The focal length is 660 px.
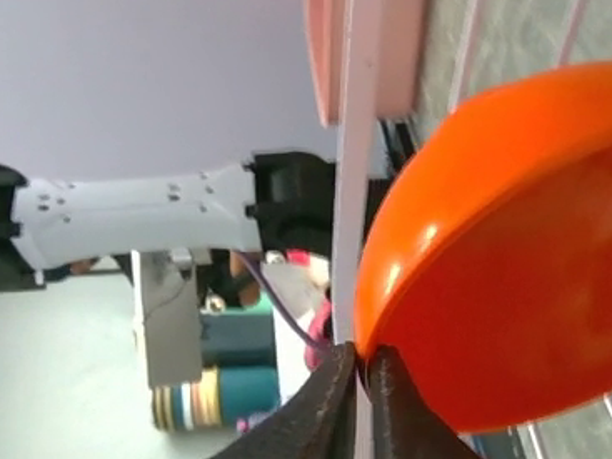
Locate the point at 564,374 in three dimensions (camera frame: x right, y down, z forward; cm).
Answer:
(7.6, 4.3, 18.3)

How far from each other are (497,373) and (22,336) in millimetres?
3160

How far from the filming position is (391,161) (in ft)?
2.223

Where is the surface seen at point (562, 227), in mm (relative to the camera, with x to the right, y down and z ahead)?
(69, -1, 170)

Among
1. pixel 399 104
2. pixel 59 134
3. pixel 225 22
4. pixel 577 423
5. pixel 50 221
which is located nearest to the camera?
pixel 577 423

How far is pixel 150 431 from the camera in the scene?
9.105 ft

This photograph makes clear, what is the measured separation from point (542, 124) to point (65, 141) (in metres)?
0.858

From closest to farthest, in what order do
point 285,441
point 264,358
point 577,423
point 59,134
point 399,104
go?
point 285,441 → point 577,423 → point 399,104 → point 59,134 → point 264,358

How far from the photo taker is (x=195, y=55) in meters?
0.826

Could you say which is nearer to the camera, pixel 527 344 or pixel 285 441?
pixel 285 441

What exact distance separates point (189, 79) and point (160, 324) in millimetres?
448

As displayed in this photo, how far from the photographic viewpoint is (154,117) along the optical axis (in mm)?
880

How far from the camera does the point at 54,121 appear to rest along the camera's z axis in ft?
2.860

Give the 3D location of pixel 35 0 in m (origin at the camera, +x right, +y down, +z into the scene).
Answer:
(-0.291, -0.247, 0.771)

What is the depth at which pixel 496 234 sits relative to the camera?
0.170m

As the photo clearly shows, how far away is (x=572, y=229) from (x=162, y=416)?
8.958 ft

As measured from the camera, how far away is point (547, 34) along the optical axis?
31.9 cm

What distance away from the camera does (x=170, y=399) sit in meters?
2.666

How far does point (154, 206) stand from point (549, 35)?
1.151ft

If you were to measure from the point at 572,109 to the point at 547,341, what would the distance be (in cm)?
9.4

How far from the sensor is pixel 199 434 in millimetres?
2779

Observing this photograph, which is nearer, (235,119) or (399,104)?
(399,104)

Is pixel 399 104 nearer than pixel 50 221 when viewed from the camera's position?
No
